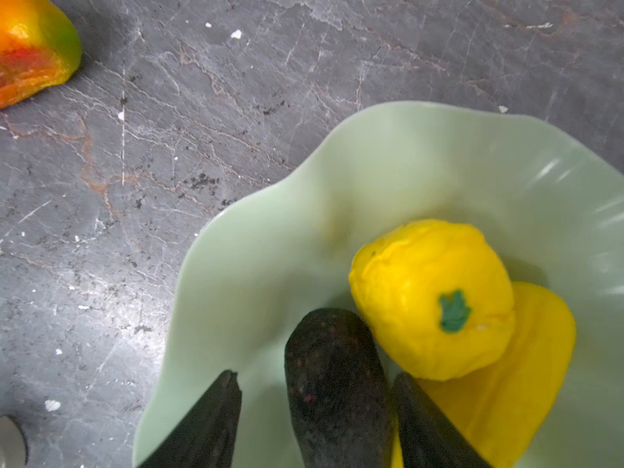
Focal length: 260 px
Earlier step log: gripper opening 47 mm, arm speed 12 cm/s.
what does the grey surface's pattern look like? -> It has a marble-like pattern with thin pale and brownish veins and white specks.
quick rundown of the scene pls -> A pale green wavy-rimmed bowl sits on a grey surface, holding a dark elongated item and yellow fruit-like pieces. Dark gripper fingers reach in from the bottom edge. A red, orange and green piece lies outside the bowl at the upper left.
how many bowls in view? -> There is one bowl.
What distance separates the round yellow fruit at column 426, row 291 from the camera? -> Depth: 94 mm.
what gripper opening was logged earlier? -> 47 mm
Depth to the pale green fruit bowl at column 404, row 162, please. -> Roughly 109 mm.
